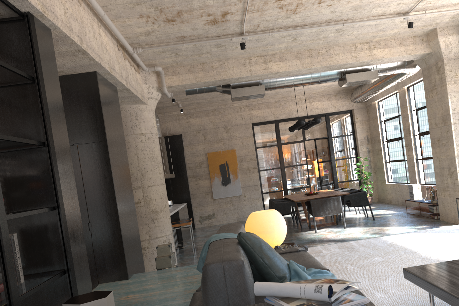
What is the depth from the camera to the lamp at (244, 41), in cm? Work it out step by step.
Opposite edges: (245, 33), (242, 50)
True size parallel to the image plane ≈ 26.0 cm
Size in pixels = √((245 - 242)² + (50 - 33)²) = 17 px
Focal length ≈ 440 px
Distance from the camera = focal length × true size / size in pixels = 440 × 26.0 / 17 = 672.9 cm
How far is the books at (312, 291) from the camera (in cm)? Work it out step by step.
Opposite edges: (254, 282), (359, 282)
True size parallel to the image plane ≈ 40.8 cm
Size in pixels = 359 - 254 = 105 px
Distance from the camera = focal length × true size / size in pixels = 440 × 40.8 / 105 = 171.0 cm
